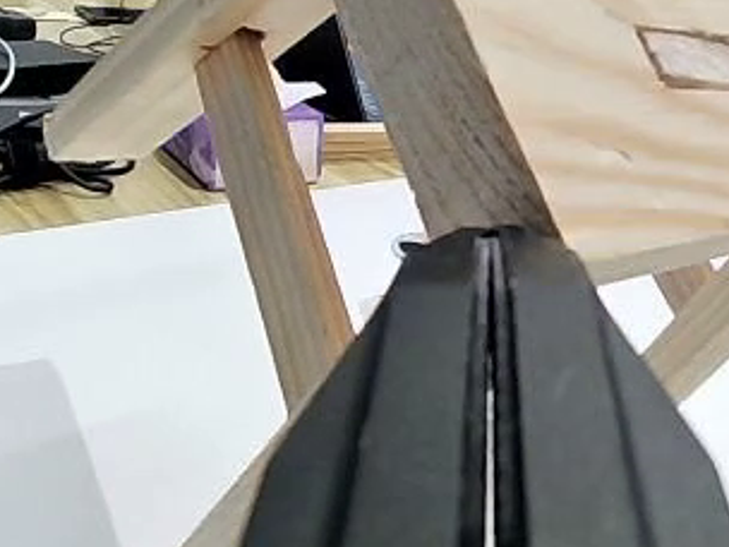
Can you tell me whether the spot at pixel x=75, y=509 or the spot at pixel x=483, y=20 is closer to the camera? -> spot at pixel x=483, y=20
What's the z-distance of the spot at pixel x=723, y=128 from the camera in centimeters? Number only. -> 12.2
If you measured straight from the spot at pixel x=699, y=209 to the spot at pixel x=492, y=190 with a ruler, what would you get in centimeters? Number only. -> 3.6
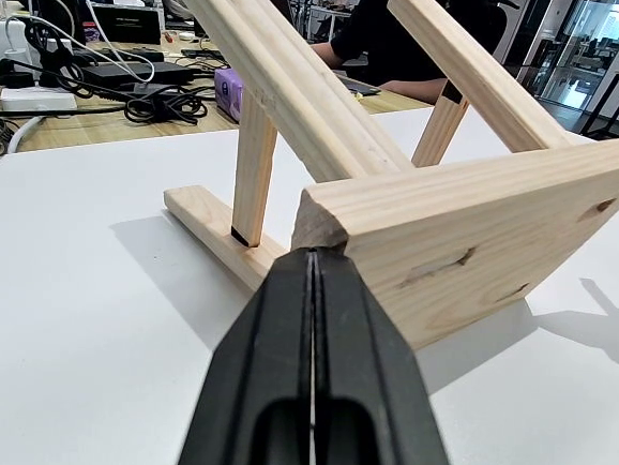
Can you tell me whether the spot at pixel x=13, y=400 or the spot at pixel x=225, y=285 is closer to the camera? -> spot at pixel x=13, y=400
What's the z-distance of the spot at pixel x=57, y=242 from the camera in centimeters? Number only. -> 25.7
If you measured straight from the spot at pixel x=233, y=10 to the spot at pixel x=57, y=242 with a ruler, what would you get in centimeters? Number only. -> 21.9
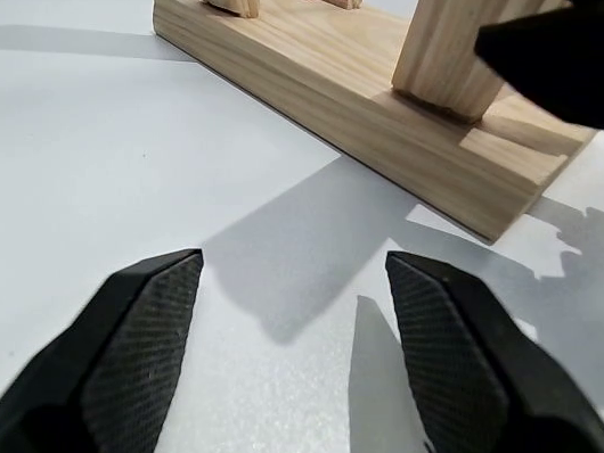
Can you tell me whether the spot at pixel x=376, y=443 or the spot at pixel x=139, y=222 is closer to the camera? -> spot at pixel x=376, y=443
What's the z-distance of the spot at pixel x=303, y=203 from the camera in centimeters? Number only. -> 13.6
If you measured straight from the spot at pixel x=263, y=114 to the spot at pixel x=376, y=443 with a ruler, what would you get in centimeters? Number only. -> 15.8
